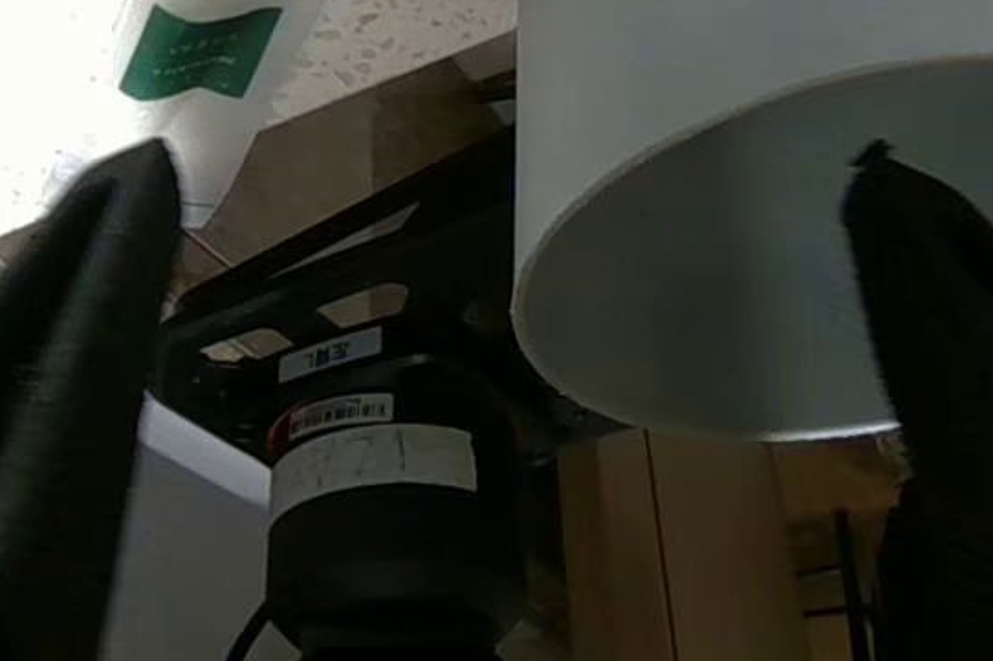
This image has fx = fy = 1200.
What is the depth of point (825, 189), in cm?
17.6
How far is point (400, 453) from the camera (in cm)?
37.6
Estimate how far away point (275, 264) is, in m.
0.397
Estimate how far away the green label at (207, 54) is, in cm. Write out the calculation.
Actual size: about 2.6 cm
Opposite edges: (135, 53), (263, 55)
Size in the image = sqrt((263 - 135)^2 + (55 - 53)^2) = 128 px
Depth = focal length * actual size / size in the image = 1200 * 2.6 / 128 = 24.4 cm
